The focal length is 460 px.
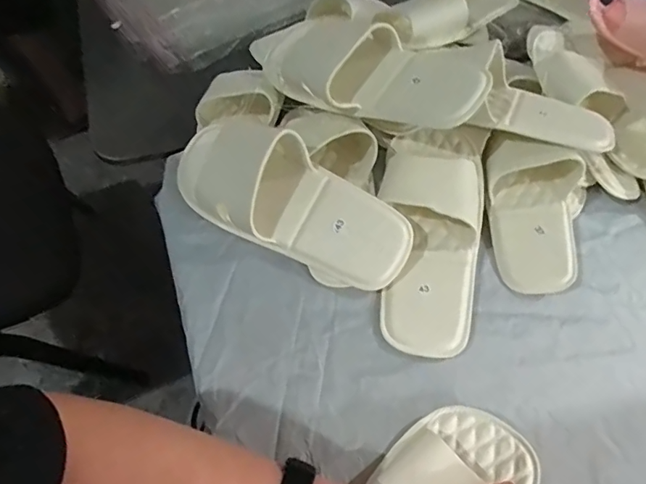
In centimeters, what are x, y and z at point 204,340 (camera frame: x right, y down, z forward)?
(-11.4, 9.6, 44.2)

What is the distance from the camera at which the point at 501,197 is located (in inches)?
20.73

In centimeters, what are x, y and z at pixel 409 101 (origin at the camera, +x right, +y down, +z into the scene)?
(10.2, -16.6, 53.6)

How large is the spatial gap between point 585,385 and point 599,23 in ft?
1.493

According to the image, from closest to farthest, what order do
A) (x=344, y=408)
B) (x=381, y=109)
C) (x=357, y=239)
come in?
(x=344, y=408) → (x=357, y=239) → (x=381, y=109)

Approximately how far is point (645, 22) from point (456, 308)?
451 millimetres

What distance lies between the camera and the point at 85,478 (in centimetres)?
25.9

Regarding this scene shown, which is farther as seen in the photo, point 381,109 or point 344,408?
point 381,109

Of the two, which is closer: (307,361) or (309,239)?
(307,361)

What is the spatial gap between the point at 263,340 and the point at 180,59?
0.430m

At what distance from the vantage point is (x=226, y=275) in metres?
0.476

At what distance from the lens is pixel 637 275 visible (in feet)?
1.628

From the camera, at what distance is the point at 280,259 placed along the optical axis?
1.572 ft

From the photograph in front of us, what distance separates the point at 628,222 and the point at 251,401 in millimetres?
469

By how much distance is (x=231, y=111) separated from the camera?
0.592m

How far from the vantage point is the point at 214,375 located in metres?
0.424

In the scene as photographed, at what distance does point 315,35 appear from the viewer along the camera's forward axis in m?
0.544

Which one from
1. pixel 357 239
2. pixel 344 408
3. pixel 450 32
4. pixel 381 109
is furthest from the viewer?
pixel 450 32

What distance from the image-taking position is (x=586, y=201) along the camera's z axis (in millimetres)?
545

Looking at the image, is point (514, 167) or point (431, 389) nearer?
point (431, 389)

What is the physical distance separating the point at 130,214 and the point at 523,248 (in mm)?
1101

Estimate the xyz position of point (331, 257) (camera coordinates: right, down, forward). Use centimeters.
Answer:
(0.9, 1.6, 47.1)

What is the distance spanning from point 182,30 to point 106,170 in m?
0.781
